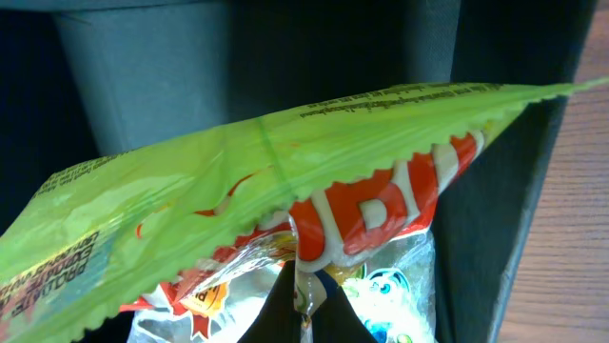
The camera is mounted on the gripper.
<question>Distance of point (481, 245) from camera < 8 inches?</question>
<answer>yep</answer>
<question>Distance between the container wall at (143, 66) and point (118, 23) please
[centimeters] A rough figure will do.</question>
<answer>2 centimeters</answer>
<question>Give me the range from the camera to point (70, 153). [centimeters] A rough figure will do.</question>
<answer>16 centimeters</answer>
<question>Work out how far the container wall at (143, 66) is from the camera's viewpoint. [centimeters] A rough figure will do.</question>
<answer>16 centimeters</answer>
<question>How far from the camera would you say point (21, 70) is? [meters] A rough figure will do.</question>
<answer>0.13 meters</answer>
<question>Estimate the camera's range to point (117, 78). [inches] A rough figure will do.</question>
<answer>6 inches</answer>
